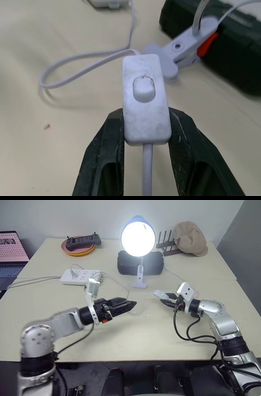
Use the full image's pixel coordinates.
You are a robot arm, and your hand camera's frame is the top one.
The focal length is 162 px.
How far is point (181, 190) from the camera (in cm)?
6.8
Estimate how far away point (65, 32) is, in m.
0.276
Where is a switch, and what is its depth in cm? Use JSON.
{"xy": [145, 98], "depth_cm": 8.3}
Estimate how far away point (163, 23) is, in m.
0.319
